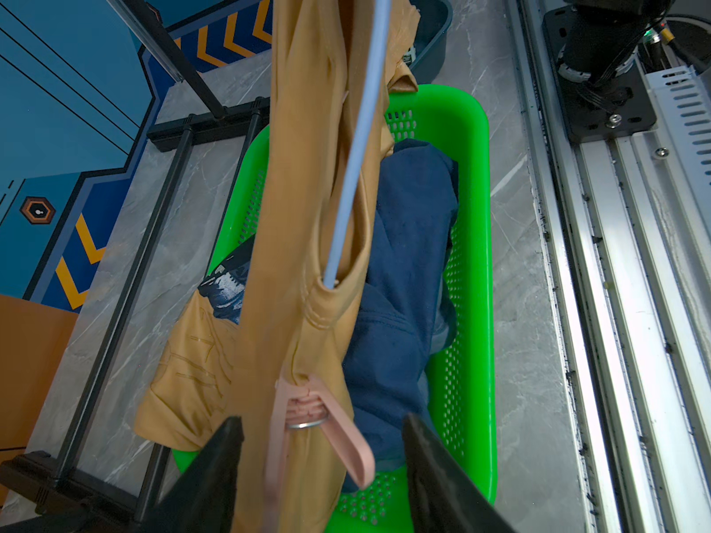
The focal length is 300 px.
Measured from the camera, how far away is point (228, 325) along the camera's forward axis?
0.816ft

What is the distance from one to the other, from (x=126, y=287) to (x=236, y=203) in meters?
0.255

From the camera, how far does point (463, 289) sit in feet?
0.786

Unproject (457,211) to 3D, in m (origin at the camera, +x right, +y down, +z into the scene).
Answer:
(0.089, -0.046, 0.276)

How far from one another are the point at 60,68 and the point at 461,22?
69.3 cm

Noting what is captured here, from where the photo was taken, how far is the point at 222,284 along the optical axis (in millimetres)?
276

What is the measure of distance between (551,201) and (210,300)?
1.200 ft

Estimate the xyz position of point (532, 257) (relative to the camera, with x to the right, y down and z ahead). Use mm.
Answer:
(177, -9, 324)

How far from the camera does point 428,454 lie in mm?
81

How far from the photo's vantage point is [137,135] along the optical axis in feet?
2.048

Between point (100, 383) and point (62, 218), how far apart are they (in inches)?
11.86

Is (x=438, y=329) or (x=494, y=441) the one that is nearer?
(x=494, y=441)

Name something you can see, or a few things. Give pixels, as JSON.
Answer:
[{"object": "pink clothespin", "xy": [346, 443]}]

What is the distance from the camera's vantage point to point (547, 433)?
27.1 cm

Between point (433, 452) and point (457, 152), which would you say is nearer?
point (433, 452)

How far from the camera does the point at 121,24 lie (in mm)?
592

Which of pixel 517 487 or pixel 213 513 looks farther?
pixel 517 487

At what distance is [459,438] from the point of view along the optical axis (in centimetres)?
21.1
